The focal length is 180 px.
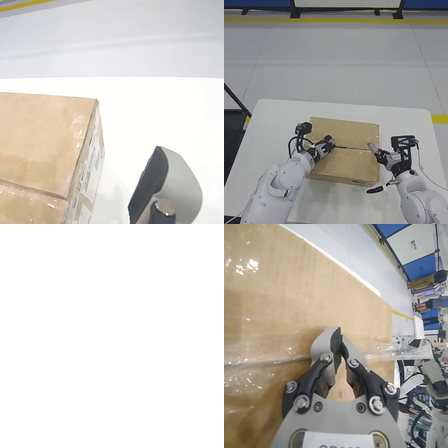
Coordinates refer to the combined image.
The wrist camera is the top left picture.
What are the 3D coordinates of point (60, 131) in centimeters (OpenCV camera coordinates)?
(-5.9, 2.3, 20.2)

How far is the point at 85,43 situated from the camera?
1459mm

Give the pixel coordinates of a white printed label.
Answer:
(89, 173)

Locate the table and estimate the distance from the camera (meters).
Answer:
(189, 123), 0.391 meters

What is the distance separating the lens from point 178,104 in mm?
418

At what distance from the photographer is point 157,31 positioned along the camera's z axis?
1.494 metres

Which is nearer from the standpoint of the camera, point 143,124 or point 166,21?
point 143,124

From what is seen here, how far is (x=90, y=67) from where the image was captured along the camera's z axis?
1307 millimetres

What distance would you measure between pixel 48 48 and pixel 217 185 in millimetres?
1444

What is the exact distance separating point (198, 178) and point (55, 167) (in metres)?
0.258

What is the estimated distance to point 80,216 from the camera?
8.34 inches

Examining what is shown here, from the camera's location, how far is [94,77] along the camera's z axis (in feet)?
1.556

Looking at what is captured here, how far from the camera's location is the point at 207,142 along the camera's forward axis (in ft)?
1.204

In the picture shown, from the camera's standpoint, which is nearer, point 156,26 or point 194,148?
point 194,148

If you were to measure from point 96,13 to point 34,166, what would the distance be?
174.8 centimetres

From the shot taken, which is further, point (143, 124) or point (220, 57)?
point (220, 57)

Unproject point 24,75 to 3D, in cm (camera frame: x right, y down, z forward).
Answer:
(-64.2, -26.6, 129.1)

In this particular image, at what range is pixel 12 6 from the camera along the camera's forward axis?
6.250 feet

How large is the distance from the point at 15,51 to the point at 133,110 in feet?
4.710
